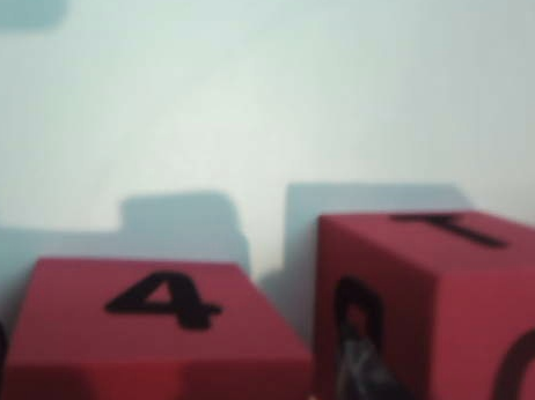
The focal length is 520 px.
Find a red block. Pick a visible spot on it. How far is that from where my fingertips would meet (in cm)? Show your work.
Where the fingertips would meet: at (169, 343), depth ≈ 9.5 cm
Red block: at (114, 334), depth ≈ 8.8 cm
Ahead = object depth − fingertip depth = 8.8 − 9.5 = -0.7 cm
Right of the fingertips ≈ -0.9 cm
Down from the fingertips ≈ -0.4 cm
Straight-line distance = √(ahead² + right² + down²) = √((-0.7)² + (-0.9)² + (-0.4)²) = 1.2 cm
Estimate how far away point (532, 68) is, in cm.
15.4
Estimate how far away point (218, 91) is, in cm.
13.1
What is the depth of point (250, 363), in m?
0.085
